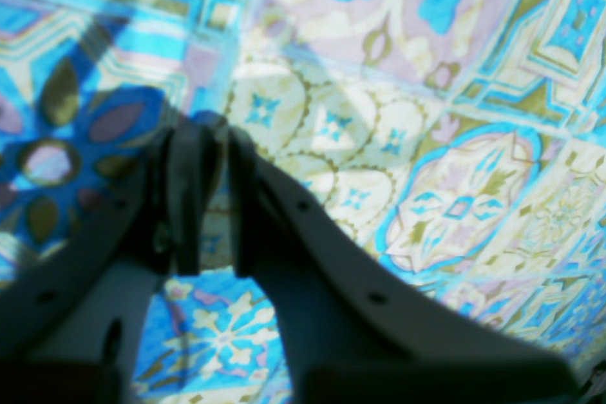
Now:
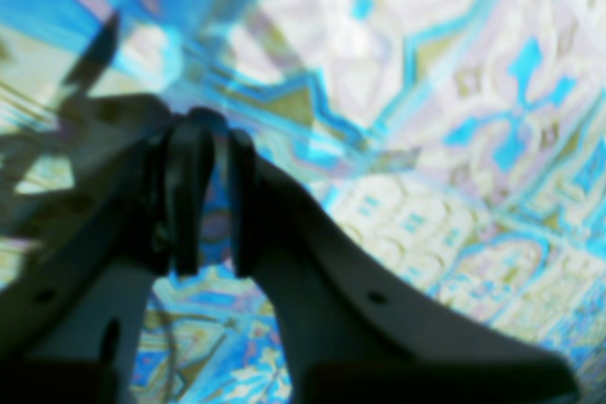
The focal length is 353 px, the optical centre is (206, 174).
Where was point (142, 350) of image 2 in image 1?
hidden
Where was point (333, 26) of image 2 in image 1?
out of view
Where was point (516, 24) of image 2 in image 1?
out of view
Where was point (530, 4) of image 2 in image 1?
out of view
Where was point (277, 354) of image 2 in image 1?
[208, 313]
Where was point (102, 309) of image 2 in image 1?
on the gripper
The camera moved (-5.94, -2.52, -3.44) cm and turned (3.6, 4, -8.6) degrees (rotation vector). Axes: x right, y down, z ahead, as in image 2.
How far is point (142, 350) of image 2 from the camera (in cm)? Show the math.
Match in image 1: hidden, so can't triangulate
Estimated depth ≈ 16.3 cm
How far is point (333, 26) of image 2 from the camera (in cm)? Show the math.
Match in image 1: out of view, so can't triangulate
Estimated depth ≈ 10.7 cm
